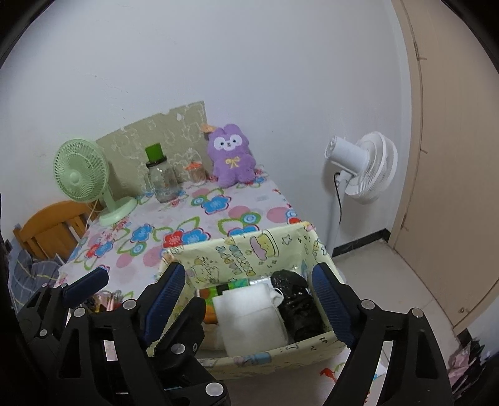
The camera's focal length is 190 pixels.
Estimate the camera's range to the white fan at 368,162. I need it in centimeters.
56.3 cm
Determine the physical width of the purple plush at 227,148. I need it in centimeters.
11.9 cm
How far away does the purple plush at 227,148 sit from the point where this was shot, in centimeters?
57.0 cm
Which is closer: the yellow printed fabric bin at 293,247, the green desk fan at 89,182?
The yellow printed fabric bin
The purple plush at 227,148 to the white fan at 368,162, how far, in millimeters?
484 mm
